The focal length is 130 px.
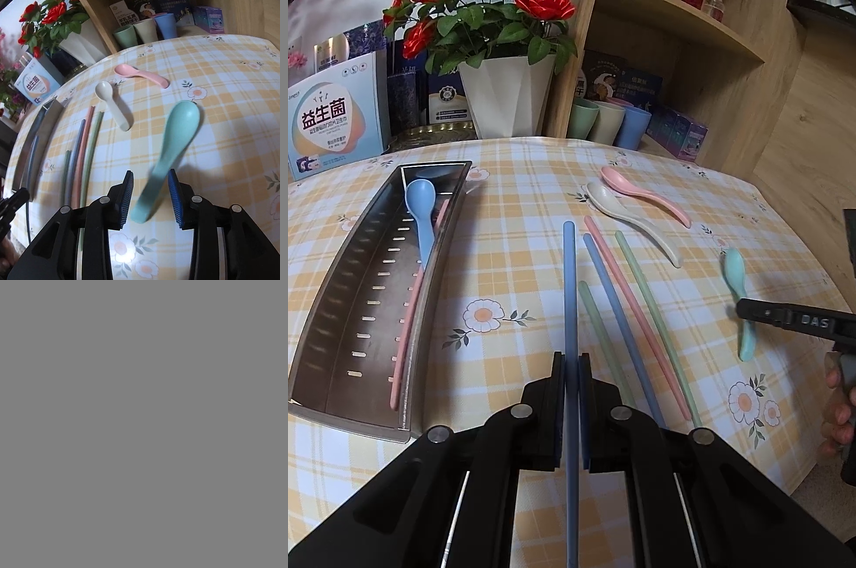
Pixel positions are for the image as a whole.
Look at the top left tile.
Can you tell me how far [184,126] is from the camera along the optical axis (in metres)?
0.146

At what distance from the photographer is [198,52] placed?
235mm

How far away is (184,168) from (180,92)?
0.392ft

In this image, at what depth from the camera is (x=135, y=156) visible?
0.535 feet

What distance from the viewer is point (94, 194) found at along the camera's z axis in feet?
0.517

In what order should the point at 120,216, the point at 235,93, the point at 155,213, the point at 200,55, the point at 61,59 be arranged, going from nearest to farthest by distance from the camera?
the point at 120,216 < the point at 155,213 < the point at 235,93 < the point at 200,55 < the point at 61,59

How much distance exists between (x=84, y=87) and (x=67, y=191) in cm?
28.1

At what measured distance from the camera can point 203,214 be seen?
2.24 inches

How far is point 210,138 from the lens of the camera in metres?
0.137

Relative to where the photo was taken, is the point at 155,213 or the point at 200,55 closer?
the point at 155,213

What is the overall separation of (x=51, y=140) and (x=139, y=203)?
0.269 m

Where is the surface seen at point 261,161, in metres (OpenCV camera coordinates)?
(0.132, 0.023, 0.098)

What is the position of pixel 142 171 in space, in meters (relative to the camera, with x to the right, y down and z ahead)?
(0.003, 0.036, 0.150)

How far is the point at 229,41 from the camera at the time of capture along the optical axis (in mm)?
228

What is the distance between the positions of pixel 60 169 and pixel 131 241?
0.175m

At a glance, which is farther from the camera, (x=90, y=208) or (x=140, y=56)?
(x=140, y=56)

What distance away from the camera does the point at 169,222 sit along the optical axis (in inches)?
4.35
